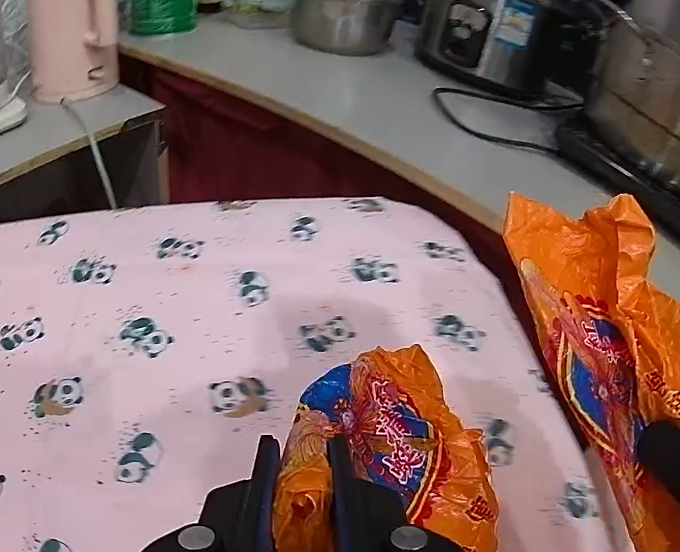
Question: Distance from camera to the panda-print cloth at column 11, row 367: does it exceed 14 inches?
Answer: no

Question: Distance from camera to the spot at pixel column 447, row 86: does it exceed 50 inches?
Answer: no

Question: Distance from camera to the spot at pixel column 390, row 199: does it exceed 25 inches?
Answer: no

